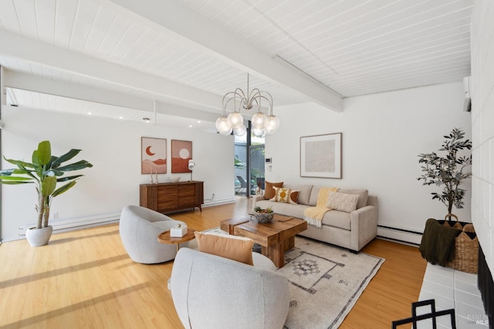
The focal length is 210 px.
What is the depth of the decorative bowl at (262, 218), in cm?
317.0
